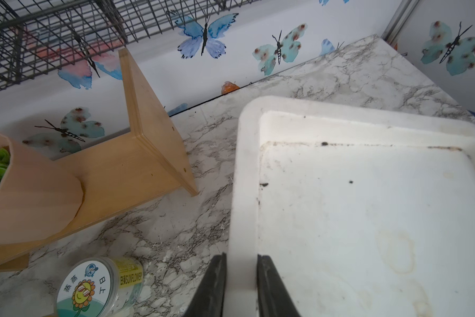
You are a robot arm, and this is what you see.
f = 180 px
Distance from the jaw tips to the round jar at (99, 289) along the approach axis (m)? about 0.083 m
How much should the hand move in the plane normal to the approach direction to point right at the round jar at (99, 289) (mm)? left by 193 mm, down by 171 mm
